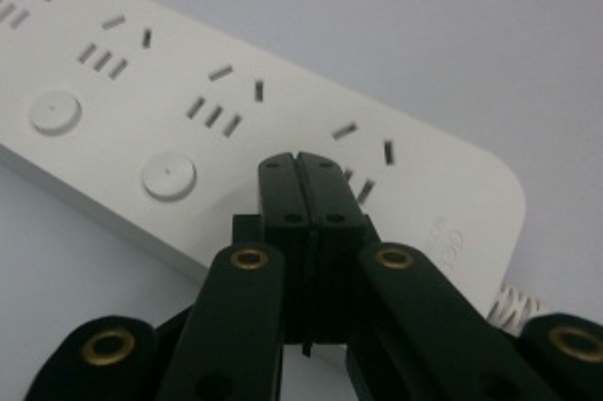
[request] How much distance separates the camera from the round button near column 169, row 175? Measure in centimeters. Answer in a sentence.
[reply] The distance between the lens and the round button near column 169, row 175 is 11.7 cm.
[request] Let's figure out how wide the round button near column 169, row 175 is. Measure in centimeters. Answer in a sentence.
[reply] The real-world width of the round button near column 169, row 175 is close to 1.4 cm.
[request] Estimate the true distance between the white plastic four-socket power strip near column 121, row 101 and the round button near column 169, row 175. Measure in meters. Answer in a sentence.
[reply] In the real scene, the white plastic four-socket power strip near column 121, row 101 and the round button near column 169, row 175 are separated by 0.031 m, point to point.
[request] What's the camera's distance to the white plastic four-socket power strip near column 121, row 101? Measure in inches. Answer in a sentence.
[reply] The estimated depth of the white plastic four-socket power strip near column 121, row 101 from the camera is 5.1 in.
